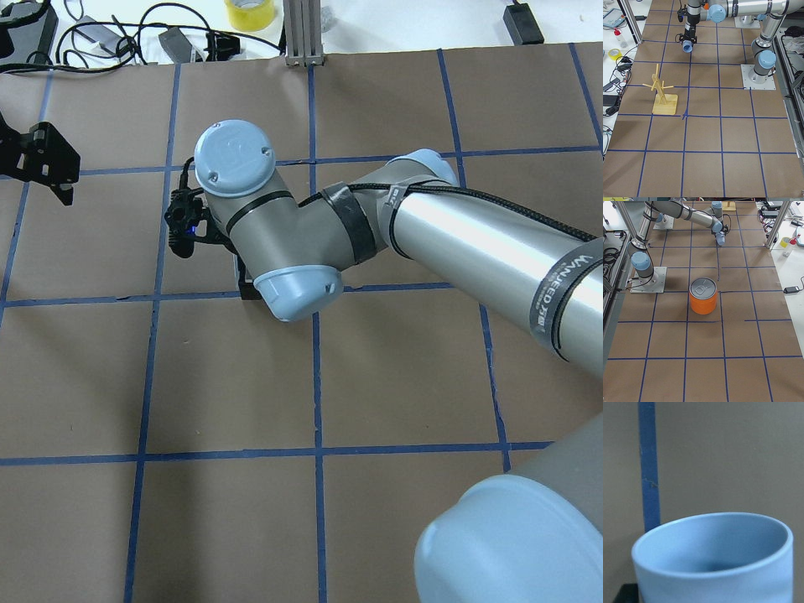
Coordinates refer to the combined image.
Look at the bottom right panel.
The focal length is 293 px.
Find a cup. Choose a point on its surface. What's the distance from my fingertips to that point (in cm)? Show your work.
Where the fingertips would meet: pixel (725, 589), depth ≈ 16.0 cm
Cup: pixel (715, 583), depth ≈ 11.8 cm
Ahead = object depth − fingertip depth = 11.8 − 16.0 = -4.2 cm
Right of the fingertips ≈ -0.7 cm
Down from the fingertips ≈ -1.8 cm
Distance = √(ahead² + right² + down²) = √((-4.2)² + (-0.7)² + (-1.8)²) = 4.6 cm
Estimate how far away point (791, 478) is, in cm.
19.9
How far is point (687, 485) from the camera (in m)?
0.186
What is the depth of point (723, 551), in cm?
17.6
